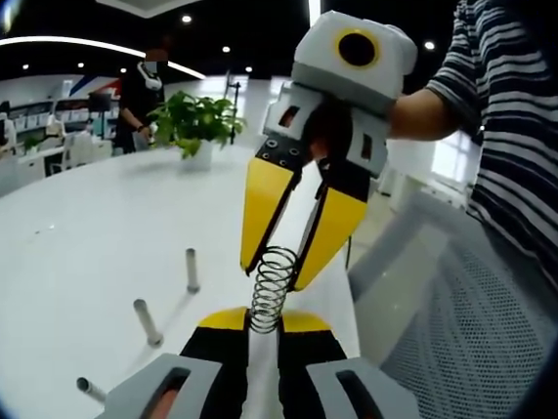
> Determine whether the spot at column 175, row 243 or the spot at column 242, row 123 is closer to the camera.
The spot at column 175, row 243
> Determine whether the spot at column 410, row 167 or the spot at column 377, row 179 is closer to the camera.
The spot at column 377, row 179
> Determine whether the spot at column 369, row 76 or the spot at column 140, row 166 is closer to the camera.
The spot at column 369, row 76
> Depth reading at the spot at column 245, row 109? Give it in centimetres.
Around 421.0 centimeters
> From the spot at column 242, row 123, how far is the spot at column 410, row 167? Give it in centimetres.
Around 380.0 centimeters
> dist the spot at column 377, row 179 to the spot at column 175, row 243? Give it in centimetres.
Around 30.8 centimeters
> What's the distance between the spot at column 369, row 76 and the spot at column 245, row 109? Give it in centimetres.
Around 470.0 centimeters
